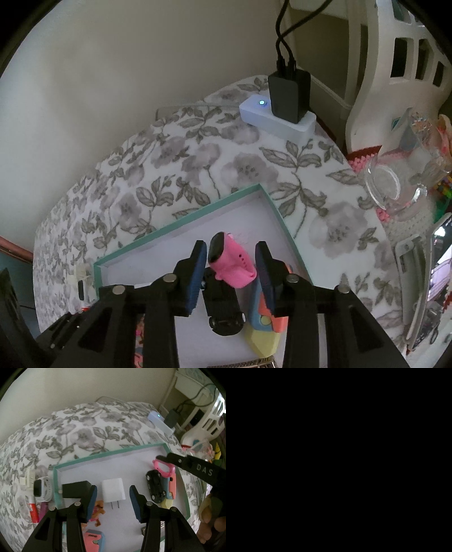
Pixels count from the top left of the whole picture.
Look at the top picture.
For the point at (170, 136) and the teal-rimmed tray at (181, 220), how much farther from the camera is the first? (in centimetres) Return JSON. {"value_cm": 11.6}
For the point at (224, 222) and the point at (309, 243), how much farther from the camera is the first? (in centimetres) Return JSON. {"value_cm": 3.5}
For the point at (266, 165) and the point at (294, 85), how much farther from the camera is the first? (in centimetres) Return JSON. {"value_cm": 7.4}
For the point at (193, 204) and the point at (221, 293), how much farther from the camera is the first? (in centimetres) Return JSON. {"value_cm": 8.5}
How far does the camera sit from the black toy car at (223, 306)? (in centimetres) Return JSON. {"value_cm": 14.4}
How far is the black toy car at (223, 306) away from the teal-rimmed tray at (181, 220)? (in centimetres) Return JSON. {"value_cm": 10.5}
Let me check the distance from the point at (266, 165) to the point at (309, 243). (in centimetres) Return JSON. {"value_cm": 11.3}
